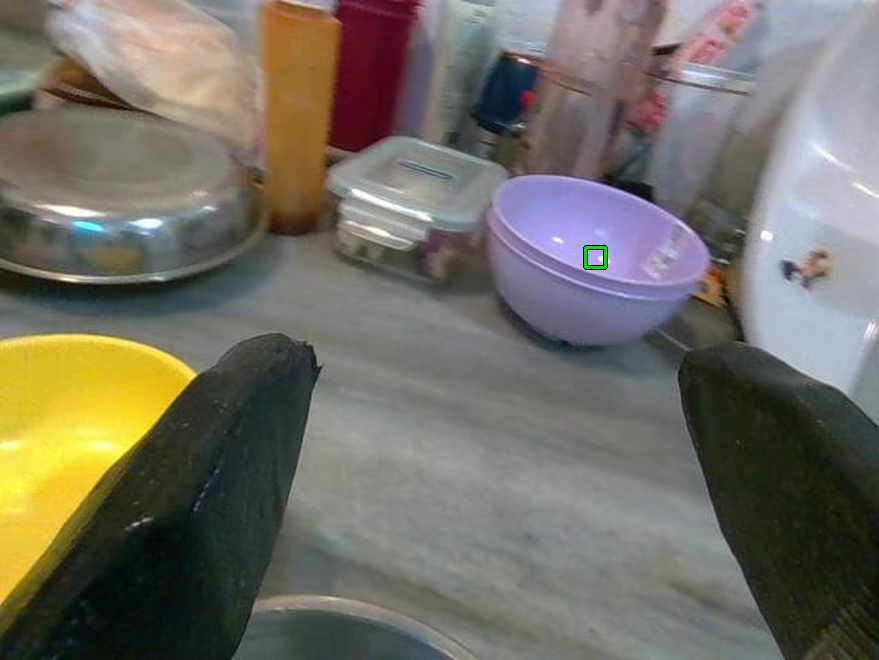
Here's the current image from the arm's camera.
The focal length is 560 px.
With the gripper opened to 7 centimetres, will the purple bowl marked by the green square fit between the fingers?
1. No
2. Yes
1
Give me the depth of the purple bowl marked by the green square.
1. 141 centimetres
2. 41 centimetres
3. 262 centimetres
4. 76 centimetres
2
